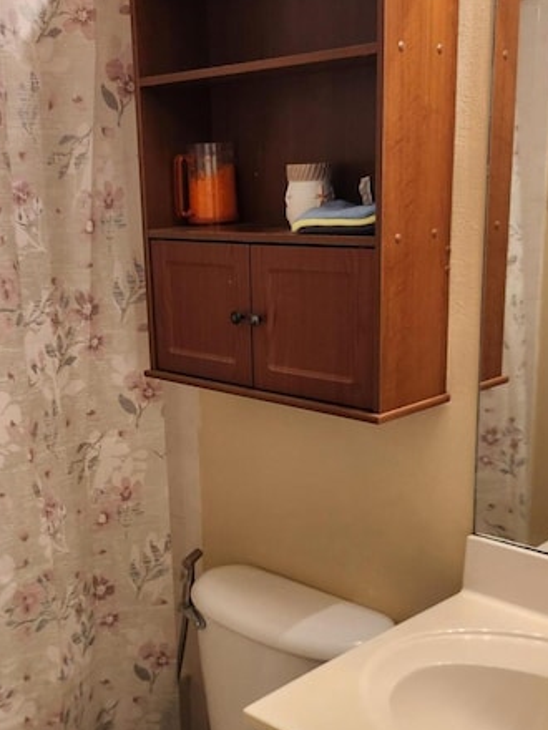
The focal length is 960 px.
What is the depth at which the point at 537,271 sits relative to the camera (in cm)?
150

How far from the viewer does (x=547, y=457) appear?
1528mm

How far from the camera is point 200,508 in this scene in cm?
209

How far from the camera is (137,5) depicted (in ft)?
5.60

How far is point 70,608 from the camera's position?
1.94 m

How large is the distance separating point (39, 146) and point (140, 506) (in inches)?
30.2

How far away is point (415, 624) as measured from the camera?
1521 millimetres

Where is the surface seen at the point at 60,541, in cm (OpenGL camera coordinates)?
(-43, -36, -189)

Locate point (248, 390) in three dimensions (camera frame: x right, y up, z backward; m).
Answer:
(-0.04, -0.05, -1.64)

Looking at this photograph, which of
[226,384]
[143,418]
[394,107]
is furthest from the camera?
[143,418]

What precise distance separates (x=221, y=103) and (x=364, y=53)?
477 mm

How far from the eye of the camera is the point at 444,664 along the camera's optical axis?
1427 mm

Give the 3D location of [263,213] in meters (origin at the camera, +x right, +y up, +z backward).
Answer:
(-0.02, 0.28, -1.81)

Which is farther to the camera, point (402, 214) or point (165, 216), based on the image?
point (165, 216)

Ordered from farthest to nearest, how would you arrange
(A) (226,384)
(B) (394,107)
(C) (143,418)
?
(C) (143,418)
(A) (226,384)
(B) (394,107)

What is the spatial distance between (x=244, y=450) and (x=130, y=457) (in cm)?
25

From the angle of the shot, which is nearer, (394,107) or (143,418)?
(394,107)

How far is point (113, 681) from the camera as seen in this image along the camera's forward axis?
2.07 meters

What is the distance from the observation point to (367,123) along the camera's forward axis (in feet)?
5.33

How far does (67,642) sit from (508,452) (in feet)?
3.24

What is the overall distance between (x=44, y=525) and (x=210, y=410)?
16.5 inches

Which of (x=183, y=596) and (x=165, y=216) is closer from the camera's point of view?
(x=165, y=216)

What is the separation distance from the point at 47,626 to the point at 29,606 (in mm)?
67
